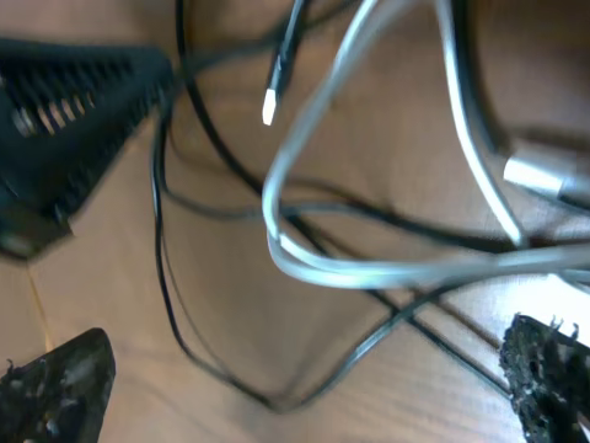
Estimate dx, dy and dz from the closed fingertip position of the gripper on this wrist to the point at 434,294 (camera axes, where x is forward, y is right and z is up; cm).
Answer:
(7.5, 5.9, 0.3)

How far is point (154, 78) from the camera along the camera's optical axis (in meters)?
0.17

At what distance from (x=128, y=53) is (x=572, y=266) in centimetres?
18.5

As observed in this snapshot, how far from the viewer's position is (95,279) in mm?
442

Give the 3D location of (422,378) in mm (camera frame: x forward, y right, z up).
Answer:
(185, 59, -73)

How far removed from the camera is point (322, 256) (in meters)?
0.21

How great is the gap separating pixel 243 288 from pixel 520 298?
0.16 meters

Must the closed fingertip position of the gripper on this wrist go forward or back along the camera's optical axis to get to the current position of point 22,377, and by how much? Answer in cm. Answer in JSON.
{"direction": "back", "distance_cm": 2.5}

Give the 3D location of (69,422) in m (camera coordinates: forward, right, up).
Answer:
(0.083, -0.047, -0.042)

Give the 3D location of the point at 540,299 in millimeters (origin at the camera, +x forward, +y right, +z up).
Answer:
(142, 88, -28)

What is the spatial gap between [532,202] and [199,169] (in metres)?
0.19

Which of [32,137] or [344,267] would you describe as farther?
[344,267]

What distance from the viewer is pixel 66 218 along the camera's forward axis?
6.55 inches

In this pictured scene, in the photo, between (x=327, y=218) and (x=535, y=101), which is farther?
(x=327, y=218)

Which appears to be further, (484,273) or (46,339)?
(46,339)

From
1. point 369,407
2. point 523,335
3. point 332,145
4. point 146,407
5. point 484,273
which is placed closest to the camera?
point 523,335

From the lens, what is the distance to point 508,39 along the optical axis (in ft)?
0.42

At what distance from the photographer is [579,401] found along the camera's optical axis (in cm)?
7.0

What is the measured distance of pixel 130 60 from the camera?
16.4 cm

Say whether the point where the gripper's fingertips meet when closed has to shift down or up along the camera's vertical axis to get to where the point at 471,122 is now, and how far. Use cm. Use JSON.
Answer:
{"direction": "up", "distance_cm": 7.0}

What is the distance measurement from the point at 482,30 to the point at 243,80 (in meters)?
0.12

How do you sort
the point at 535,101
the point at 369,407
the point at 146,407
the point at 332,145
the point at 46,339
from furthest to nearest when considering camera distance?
the point at 46,339, the point at 146,407, the point at 369,407, the point at 332,145, the point at 535,101

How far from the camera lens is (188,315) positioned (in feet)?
1.05

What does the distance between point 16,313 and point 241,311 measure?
523mm

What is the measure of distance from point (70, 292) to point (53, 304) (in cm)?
10.1

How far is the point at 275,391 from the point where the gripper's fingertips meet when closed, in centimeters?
18.9

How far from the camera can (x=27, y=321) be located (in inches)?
24.31
